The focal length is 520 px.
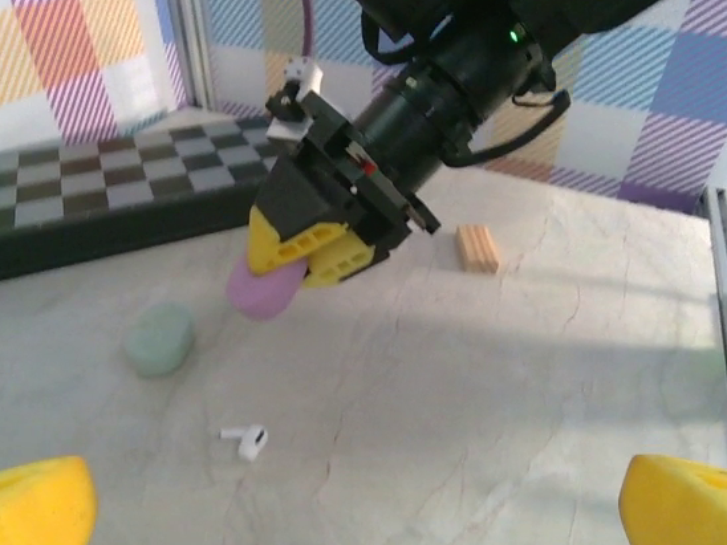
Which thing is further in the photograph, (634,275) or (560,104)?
(634,275)

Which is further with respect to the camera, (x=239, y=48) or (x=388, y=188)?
(x=239, y=48)

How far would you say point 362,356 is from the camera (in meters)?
0.40

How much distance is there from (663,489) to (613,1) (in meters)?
0.23

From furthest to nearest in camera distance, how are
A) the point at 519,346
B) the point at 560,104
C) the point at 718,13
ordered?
the point at 718,13, the point at 519,346, the point at 560,104

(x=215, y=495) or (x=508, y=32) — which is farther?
(x=215, y=495)

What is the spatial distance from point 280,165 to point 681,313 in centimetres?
36.3

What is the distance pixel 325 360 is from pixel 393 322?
0.223ft

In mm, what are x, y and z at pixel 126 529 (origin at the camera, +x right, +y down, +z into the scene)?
(-134, 146, 285)

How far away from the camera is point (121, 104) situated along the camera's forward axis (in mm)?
728

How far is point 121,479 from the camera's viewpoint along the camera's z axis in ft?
1.01

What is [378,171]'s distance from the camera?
0.911ft

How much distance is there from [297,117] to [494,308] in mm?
226

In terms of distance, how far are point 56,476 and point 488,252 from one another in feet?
1.44

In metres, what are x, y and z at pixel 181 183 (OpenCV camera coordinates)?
(-0.182, -0.089, 0.518)

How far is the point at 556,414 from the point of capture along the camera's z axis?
1.177 feet

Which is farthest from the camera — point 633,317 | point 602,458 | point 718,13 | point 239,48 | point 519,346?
point 239,48

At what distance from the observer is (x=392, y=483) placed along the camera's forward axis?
0.31m

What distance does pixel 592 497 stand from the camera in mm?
310

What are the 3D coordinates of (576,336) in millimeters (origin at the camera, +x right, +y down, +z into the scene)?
(172, 51, 420)

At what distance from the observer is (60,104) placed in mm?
640

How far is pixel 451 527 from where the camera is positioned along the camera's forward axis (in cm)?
29.3

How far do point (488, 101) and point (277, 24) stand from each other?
56.0 cm
